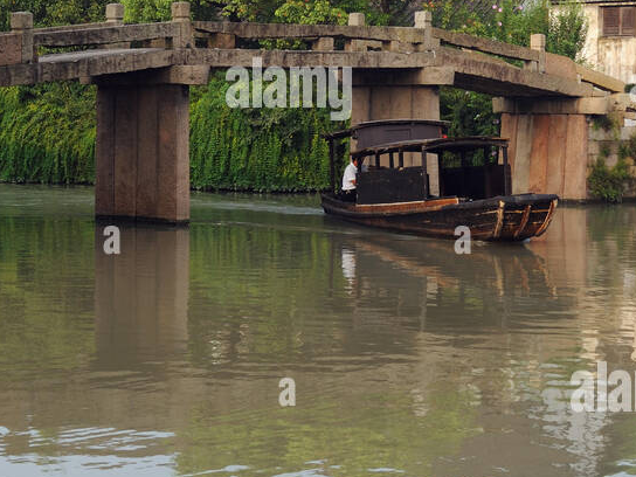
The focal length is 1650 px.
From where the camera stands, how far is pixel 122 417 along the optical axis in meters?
11.8

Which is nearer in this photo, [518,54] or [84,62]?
[84,62]

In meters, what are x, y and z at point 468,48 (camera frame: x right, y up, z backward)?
(2.89, 3.65, -31.63)

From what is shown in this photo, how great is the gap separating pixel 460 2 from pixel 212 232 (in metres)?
12.0

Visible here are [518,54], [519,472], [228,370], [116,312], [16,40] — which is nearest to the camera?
[519,472]

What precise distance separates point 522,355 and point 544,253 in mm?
9878

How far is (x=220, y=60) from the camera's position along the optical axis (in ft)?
88.6

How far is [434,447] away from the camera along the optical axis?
1091 cm

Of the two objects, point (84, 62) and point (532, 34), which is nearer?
point (84, 62)

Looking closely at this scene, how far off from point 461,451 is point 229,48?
696 inches

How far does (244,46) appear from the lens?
34.1 m

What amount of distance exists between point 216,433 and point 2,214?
20173 millimetres

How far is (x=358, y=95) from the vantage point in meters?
31.5

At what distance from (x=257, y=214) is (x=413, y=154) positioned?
3.26m

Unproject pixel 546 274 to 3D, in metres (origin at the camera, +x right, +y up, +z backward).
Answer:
(2.96, -0.46, -21.48)

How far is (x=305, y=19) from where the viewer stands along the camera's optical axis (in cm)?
3448

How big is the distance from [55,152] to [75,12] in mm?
3380

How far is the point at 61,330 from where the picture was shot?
16223mm

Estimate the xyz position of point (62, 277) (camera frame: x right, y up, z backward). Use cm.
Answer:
(-321, -49, -2074)

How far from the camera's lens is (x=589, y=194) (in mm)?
34986

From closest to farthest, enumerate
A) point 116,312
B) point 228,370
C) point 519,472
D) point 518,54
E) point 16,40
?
point 519,472 < point 228,370 < point 116,312 < point 16,40 < point 518,54

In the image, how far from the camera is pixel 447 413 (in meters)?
12.0

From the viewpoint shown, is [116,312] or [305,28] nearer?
[116,312]
